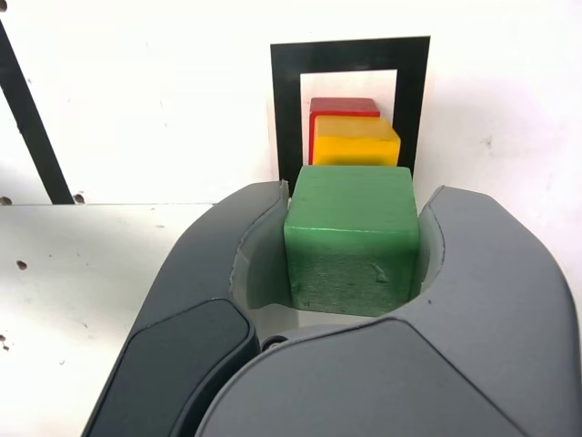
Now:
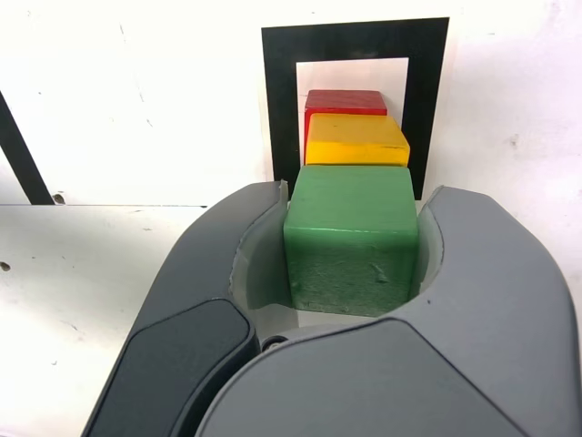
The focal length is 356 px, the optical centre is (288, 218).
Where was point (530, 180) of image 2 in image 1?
[505, 177]
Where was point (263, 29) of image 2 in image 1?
[272, 45]
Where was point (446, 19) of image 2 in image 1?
[428, 38]
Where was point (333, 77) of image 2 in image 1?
[332, 87]
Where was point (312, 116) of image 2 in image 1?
[316, 118]
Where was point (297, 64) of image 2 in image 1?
[301, 75]
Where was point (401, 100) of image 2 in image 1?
[391, 106]
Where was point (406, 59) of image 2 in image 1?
[394, 71]
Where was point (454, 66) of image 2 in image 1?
[435, 77]
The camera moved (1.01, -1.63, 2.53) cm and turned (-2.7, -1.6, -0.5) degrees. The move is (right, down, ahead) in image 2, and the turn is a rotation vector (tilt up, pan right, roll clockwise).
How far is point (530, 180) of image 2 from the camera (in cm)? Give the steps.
In image 1: (505, 177)
Lens distortion: small
Corrected for the turn = (505, 177) rotated by (2.7, 1.6, 0.5) degrees = (521, 161)
Disparity in y = 161 − 180 = -19 px
Pixels from centre = 161 − 218 = -57 px
Depth = (focal length × move down − pixels from centre × move ahead) / disparity = (356 × (-1.63) − (-57) × 2.53) / (-19) = (-580.28 − (-144.21)) / (-19) = -436.07 / (-19) = 23.0 cm
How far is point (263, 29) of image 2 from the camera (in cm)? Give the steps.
In image 1: (272, 45)
Lens distortion: small
Corrected for the turn = (272, 45) rotated by (2.7, 1.6, 0.5) degrees = (283, 24)
Disparity in x = 283 − 263 = 20 px
Pixels from centre = 283 − 288 = -5 px
Depth = (focal length × move right − pixels from centre × move ahead) / disparity = (356 × 1.01 − (-5) × 2.53) / 20 = (359.56 − (-12.65)) / 20 = 372.21 / 20 = 18.6 cm
